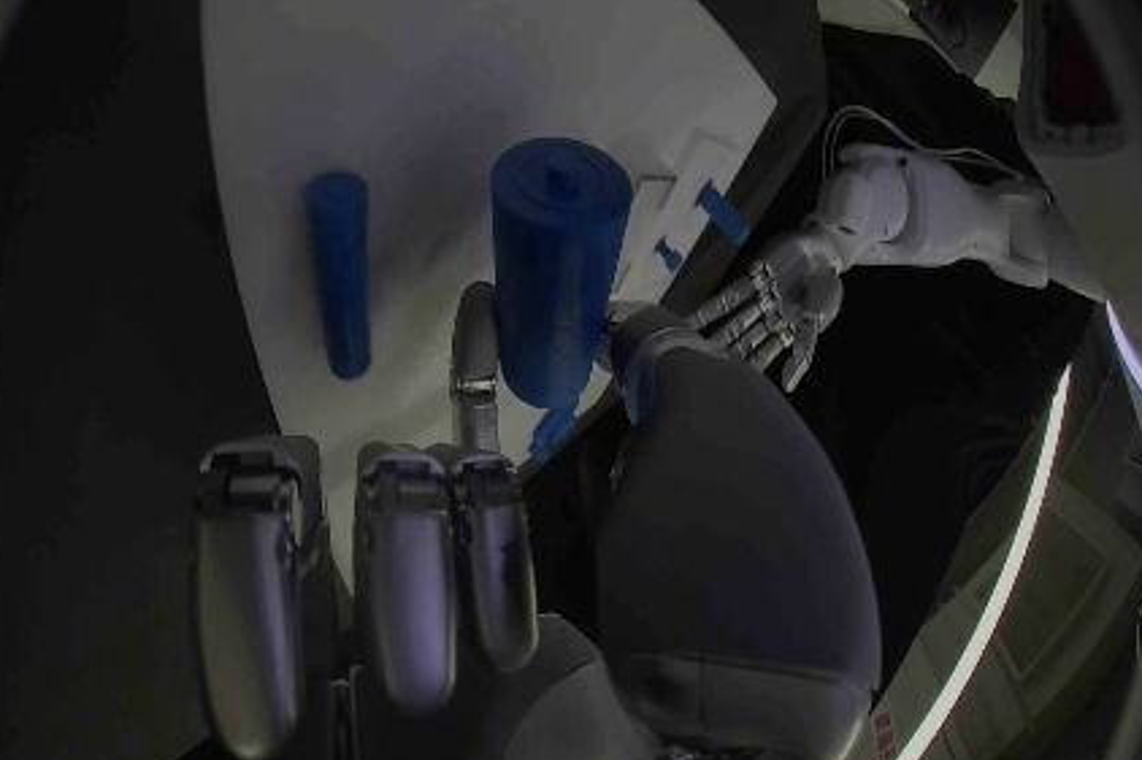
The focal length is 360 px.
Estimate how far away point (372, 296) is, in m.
0.106
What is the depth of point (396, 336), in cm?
12.6
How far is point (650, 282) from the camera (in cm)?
31.7
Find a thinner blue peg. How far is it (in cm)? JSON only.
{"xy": [339, 271], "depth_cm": 7.6}
